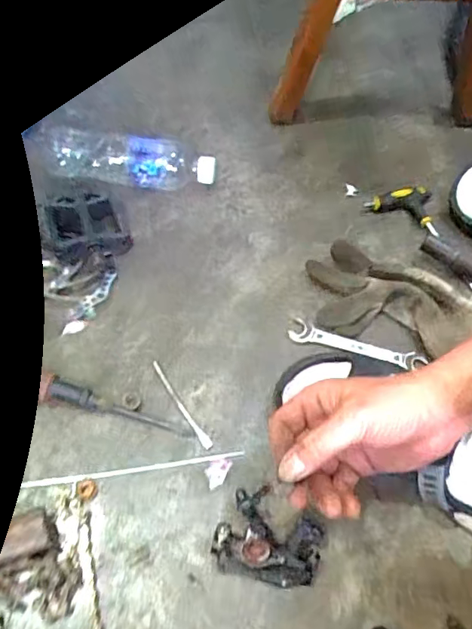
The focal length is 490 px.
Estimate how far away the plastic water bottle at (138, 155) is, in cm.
62.2
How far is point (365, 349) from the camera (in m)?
0.53
